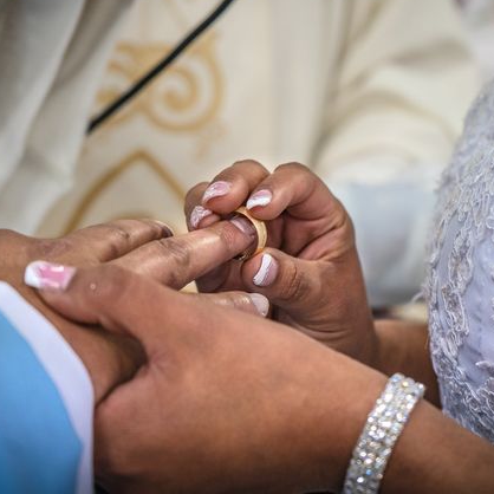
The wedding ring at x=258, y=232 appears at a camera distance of 638mm.
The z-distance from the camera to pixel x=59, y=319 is 549mm.
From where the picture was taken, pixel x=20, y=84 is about 876mm away.
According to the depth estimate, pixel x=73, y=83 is 915mm from the camera.
